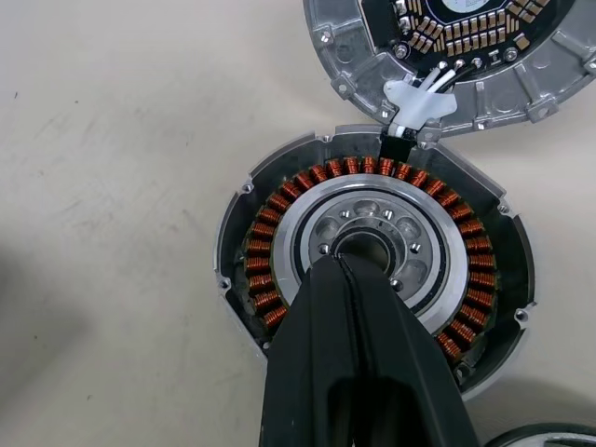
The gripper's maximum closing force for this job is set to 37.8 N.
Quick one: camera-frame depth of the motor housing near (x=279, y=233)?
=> about 12.1 centimetres
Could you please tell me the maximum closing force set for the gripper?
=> The gripper's maximum closing force is set to 37.8 N.
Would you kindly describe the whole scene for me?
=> An opened motor lies on a pale surface, with a ring of copper-coloured coils around a silvery centre. Above it is a cover holding a circuit board, with wires and a white connector between the two. A black gripper reaches in from the bottom edge, and part of another round object shows at the bottom right.
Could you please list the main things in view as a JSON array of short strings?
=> ["open motor housing with a ring of wire coils", "metal cover with a circuit board", "white connector with wires", "black gripper", "partly visible round object at the bottom right", "pale work surface"]
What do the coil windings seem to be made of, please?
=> Copper-coloured wire, probably copper
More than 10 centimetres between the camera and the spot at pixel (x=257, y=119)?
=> yep
